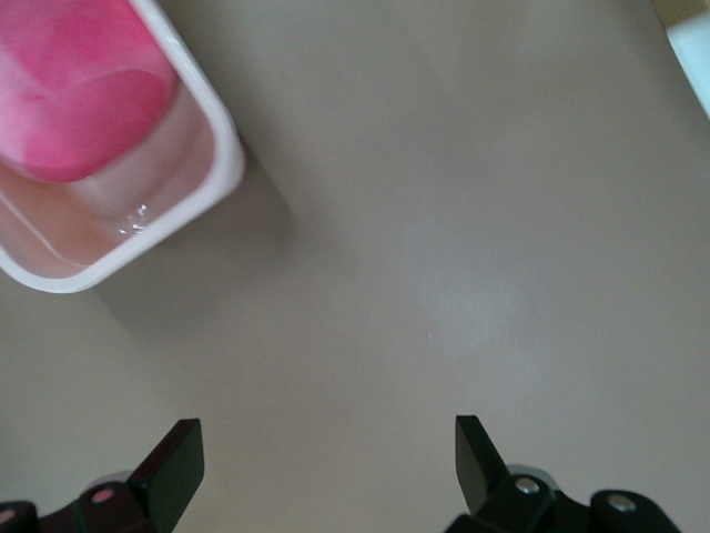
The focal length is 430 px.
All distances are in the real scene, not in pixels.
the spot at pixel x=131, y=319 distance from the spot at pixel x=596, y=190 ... 0.572 m
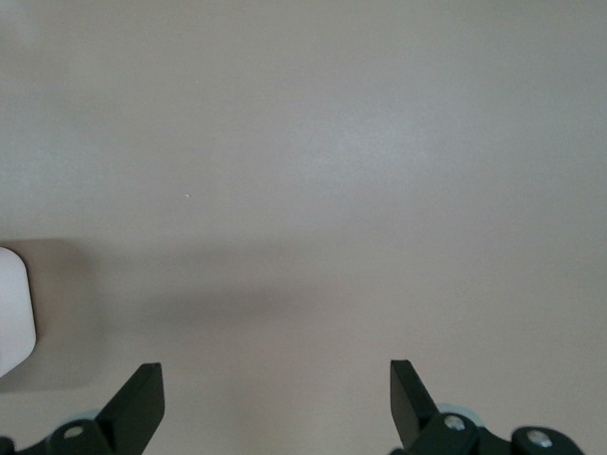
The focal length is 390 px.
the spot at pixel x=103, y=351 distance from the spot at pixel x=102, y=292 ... 0.103 m
